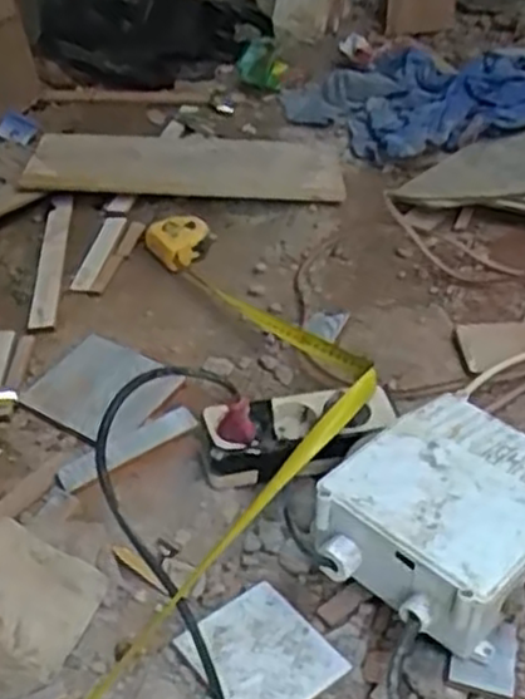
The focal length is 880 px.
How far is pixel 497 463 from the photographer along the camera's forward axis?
61.3 cm

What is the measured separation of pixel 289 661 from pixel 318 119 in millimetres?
937

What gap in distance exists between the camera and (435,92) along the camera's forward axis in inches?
49.22

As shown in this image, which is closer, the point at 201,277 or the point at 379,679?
the point at 379,679

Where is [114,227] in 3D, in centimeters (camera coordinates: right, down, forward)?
(-17.6, -14.5, 103.5)

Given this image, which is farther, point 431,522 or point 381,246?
point 381,246

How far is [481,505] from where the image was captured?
58.3 centimetres

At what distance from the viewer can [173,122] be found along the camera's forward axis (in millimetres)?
1284

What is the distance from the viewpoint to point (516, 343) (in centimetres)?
85.0

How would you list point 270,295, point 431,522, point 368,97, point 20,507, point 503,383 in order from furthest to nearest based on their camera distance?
point 368,97 > point 270,295 > point 503,383 > point 20,507 > point 431,522

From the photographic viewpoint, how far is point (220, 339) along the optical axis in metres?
0.86

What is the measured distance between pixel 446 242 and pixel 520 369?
0.23 meters

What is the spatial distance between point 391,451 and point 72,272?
0.48m

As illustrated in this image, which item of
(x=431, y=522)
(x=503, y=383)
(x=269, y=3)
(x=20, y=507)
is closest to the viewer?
(x=431, y=522)

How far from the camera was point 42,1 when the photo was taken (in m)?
1.46

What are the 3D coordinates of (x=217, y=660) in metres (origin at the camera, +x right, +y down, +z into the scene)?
(-0.030, 0.205, 0.575)

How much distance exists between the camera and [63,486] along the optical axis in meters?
0.70

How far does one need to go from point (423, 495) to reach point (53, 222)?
0.64 m

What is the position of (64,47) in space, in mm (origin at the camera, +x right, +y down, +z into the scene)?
(-335, -512, 1467)

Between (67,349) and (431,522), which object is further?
(67,349)

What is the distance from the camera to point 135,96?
4.436ft

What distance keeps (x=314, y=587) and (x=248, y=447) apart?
0.379 ft

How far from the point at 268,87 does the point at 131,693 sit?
1.03 metres
